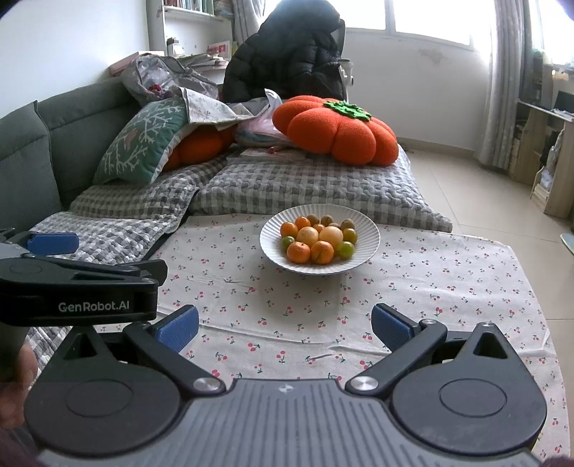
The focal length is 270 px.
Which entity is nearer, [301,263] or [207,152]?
[301,263]

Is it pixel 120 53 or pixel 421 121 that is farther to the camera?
pixel 421 121

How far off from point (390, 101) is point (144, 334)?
8.367ft

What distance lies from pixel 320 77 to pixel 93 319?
4.112 feet

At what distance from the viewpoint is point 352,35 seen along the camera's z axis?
69.05 inches

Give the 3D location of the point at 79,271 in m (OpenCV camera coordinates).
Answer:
(-0.094, 0.012, 0.094)

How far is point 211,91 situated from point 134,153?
617 millimetres

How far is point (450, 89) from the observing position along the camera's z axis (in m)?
1.723

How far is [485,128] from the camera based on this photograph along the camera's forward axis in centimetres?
164.5

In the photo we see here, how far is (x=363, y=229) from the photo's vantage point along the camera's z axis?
489 millimetres

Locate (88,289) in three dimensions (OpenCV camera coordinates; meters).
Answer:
(-0.078, 0.018, 0.084)

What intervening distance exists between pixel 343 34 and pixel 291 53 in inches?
14.18

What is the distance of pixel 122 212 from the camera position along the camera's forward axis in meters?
0.633

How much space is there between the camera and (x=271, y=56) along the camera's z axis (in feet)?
3.725

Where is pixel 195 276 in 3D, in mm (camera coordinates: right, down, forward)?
(-164, 58, 468)

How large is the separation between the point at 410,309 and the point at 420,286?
0.195 ft

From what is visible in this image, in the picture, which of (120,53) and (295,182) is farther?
(120,53)

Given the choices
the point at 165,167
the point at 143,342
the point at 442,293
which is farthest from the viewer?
the point at 165,167

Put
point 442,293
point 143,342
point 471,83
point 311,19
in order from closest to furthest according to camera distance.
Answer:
point 143,342 < point 442,293 < point 311,19 < point 471,83

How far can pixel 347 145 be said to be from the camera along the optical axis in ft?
1.986

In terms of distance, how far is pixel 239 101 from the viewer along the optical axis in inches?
44.52

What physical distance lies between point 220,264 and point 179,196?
0.237 metres

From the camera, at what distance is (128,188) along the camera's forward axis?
2.265 feet
